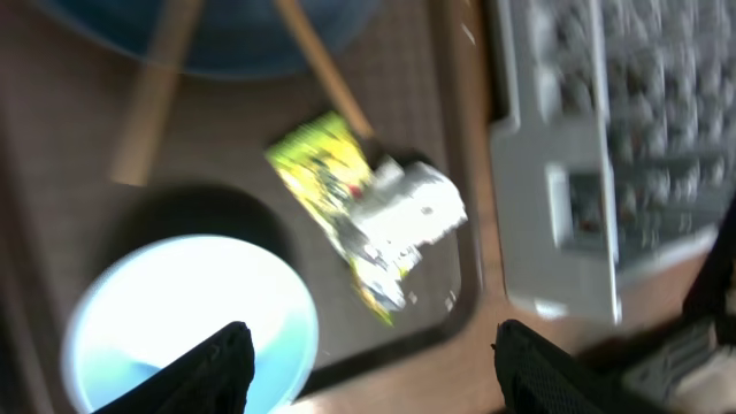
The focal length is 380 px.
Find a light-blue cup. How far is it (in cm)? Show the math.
Location: (198, 282)
Edge pixels: (69, 323), (317, 325)
Apparent size = sqrt((317 - 69)^2 + (325 - 323)^2) = 248 px
Real size ≈ 14.2 cm
Distance = focal length * real size / apparent size = 380 * 14.2 / 248 = 21.8 cm
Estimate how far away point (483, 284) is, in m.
0.313
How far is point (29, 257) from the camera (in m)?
0.202
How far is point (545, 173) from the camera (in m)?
0.277
